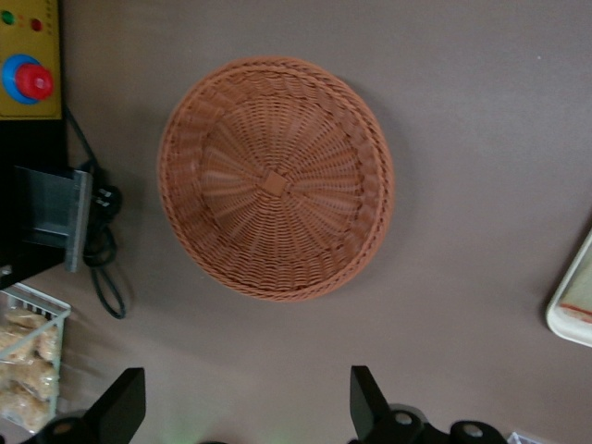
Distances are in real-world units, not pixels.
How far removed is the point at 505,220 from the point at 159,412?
2.169 ft

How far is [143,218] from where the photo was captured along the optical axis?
0.545 metres

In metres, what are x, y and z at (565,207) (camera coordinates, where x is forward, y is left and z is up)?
(0.405, -0.304, 0.022)

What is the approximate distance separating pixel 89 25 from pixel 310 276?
17.43 inches

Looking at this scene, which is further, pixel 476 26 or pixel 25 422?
pixel 25 422

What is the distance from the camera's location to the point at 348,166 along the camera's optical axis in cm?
43.6

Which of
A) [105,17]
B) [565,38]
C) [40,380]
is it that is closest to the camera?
[565,38]

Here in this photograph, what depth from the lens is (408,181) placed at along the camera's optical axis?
17.21 inches

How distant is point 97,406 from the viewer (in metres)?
0.109

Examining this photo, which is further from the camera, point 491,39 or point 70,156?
point 70,156

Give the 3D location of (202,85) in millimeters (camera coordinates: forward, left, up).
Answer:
(406, 110, 160)

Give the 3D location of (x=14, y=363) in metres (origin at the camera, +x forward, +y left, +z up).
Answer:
(0.626, 0.498, -0.240)

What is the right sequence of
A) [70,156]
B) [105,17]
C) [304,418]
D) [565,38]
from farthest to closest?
[304,418] > [70,156] > [105,17] > [565,38]

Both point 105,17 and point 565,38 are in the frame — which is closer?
point 565,38

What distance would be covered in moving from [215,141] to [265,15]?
163 mm

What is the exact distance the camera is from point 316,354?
21.39 inches

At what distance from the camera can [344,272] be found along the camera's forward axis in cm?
43.2

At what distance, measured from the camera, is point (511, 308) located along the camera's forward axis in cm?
45.4

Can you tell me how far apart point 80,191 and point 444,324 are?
0.511 m

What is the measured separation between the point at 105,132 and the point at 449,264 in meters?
0.509

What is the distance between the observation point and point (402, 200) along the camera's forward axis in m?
0.445

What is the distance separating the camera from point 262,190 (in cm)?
47.0

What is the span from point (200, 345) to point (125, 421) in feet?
1.629
